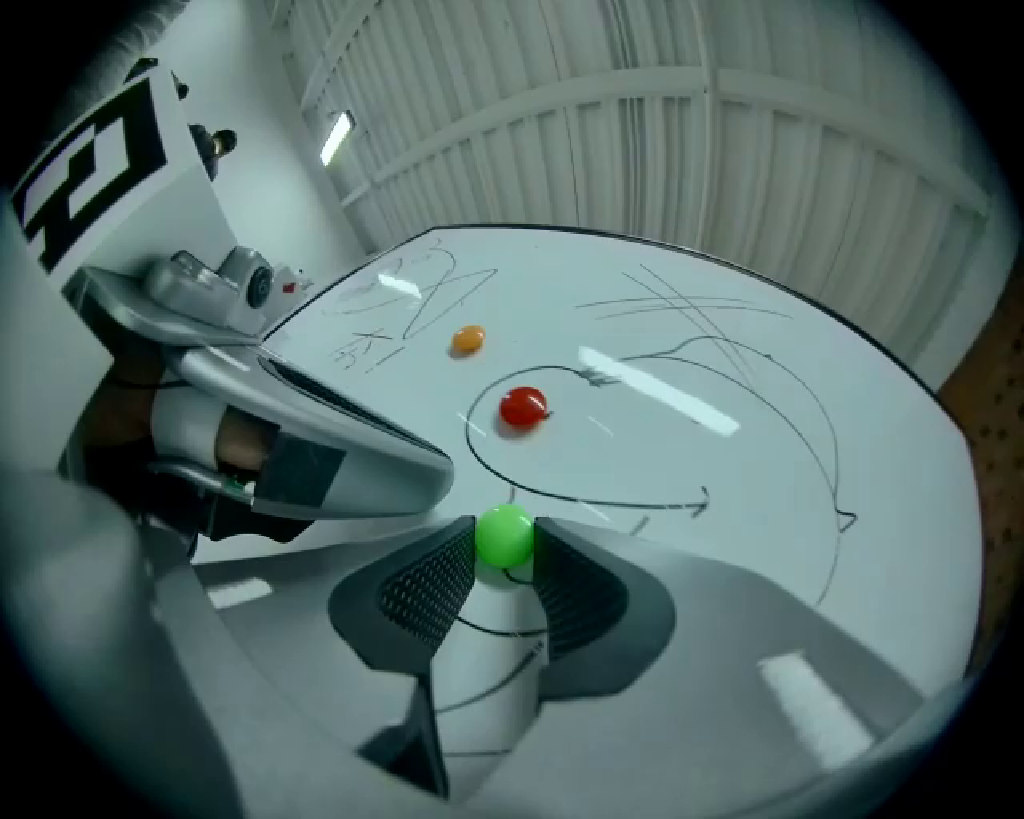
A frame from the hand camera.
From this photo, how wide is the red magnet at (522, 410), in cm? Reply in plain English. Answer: Side to side, the width of the red magnet at (522, 410) is about 2.9 cm.
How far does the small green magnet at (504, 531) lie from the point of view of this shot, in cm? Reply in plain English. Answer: The camera sees the small green magnet at (504, 531) at a depth of 10.2 cm.
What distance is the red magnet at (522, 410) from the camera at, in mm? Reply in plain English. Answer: The z-distance from the camera to the red magnet at (522, 410) is 139 mm.
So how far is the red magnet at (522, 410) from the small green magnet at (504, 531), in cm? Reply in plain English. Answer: The segment joining the red magnet at (522, 410) and the small green magnet at (504, 531) has a length of 6.7 cm.
